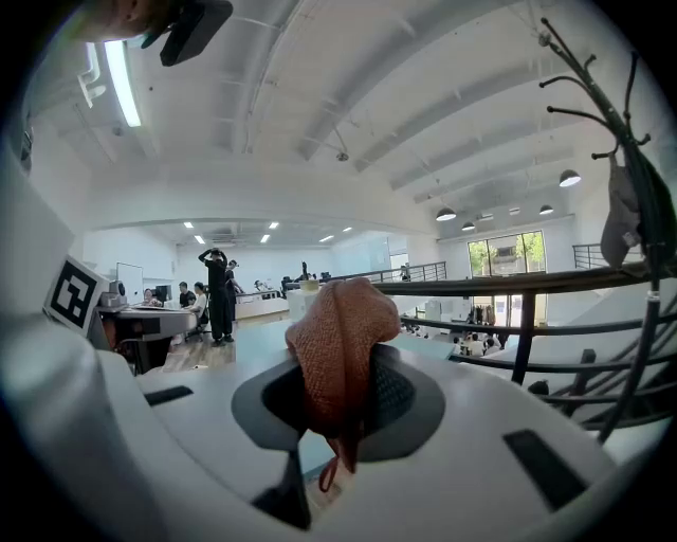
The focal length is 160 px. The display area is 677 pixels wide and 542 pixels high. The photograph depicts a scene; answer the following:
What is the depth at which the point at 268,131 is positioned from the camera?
2.08 m

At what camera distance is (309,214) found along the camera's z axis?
3121 millimetres

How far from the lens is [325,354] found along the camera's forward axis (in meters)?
0.07

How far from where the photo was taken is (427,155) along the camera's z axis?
3.23 meters

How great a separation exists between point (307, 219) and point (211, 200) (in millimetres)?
1787

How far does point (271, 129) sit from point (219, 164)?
1.08 meters

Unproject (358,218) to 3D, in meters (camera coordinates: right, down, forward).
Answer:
(0.397, -1.169, 3.882)

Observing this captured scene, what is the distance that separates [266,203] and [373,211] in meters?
2.79

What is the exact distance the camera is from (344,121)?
211.1 cm

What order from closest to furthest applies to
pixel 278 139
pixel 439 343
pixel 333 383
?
1. pixel 333 383
2. pixel 439 343
3. pixel 278 139

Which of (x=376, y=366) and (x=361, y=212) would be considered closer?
(x=376, y=366)

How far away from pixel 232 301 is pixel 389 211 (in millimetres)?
5176

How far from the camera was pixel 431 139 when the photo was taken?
266.9cm

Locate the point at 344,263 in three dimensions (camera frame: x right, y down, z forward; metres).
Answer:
(0.086, -0.093, 6.201)

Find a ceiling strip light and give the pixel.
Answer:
[115, 79]

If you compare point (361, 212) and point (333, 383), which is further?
point (361, 212)

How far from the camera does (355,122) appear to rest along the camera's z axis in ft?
6.52

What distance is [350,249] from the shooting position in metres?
6.17
